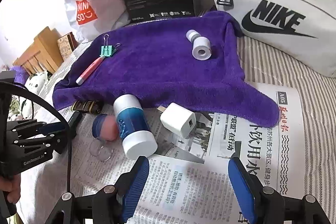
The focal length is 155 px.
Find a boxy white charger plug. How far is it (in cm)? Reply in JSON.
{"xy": [178, 123], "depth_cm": 15.6}
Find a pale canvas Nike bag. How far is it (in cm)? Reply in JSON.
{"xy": [298, 17], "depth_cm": 15.9}
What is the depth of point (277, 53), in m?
0.237
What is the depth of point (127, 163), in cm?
16.5
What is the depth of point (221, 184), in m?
0.141
